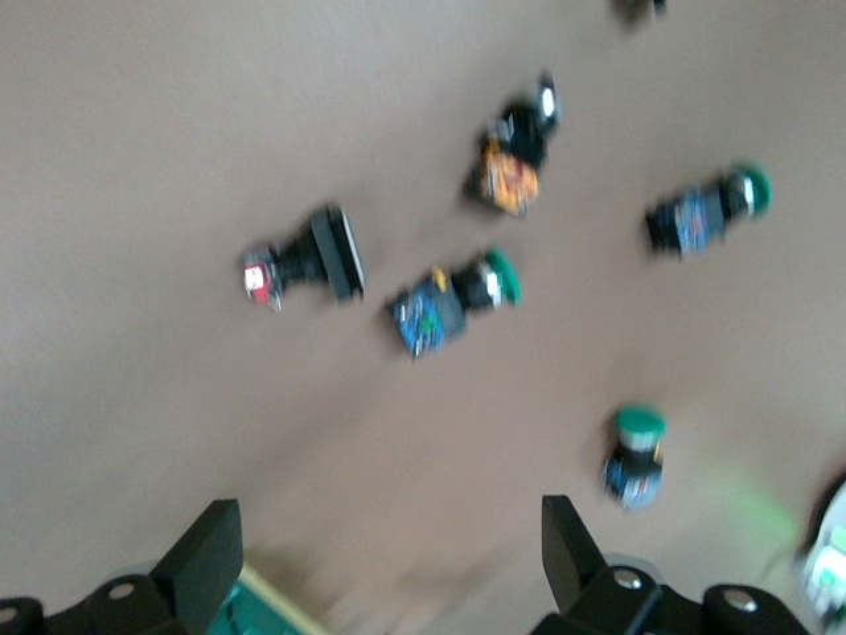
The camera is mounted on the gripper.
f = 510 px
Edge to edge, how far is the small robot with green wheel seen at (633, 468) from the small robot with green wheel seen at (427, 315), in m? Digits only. 0.151
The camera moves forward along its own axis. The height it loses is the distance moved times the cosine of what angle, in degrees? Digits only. 25
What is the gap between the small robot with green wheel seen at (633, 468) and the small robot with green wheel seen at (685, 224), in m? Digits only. 0.125
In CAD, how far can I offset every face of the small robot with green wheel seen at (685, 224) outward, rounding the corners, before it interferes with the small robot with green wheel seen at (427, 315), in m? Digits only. 0.120
